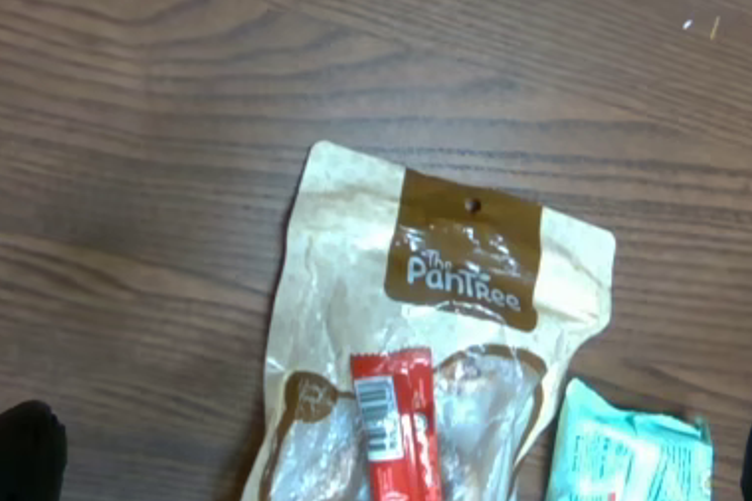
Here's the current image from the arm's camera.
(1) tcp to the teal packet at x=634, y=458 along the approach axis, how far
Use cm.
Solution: The approach-axis offset between the TCP and the teal packet at x=634, y=458 is 13.8cm.
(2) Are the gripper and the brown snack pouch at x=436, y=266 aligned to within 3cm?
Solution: No
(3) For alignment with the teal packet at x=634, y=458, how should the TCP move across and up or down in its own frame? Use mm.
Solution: The alignment correction needed for the teal packet at x=634, y=458 in the gripper frame is 107mm right and 153mm down.
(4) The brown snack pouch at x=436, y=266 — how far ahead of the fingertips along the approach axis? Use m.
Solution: The approach depth from the fingertips to the brown snack pouch at x=436, y=266 is about 0.164m.
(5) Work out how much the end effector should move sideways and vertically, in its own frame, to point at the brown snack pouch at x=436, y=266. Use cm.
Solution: The in-plane displacement from the gripper axis to the brown snack pouch at x=436, y=266 amounts to 1.7cm right and 6.8cm down.
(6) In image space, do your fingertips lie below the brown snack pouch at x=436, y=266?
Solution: Yes.
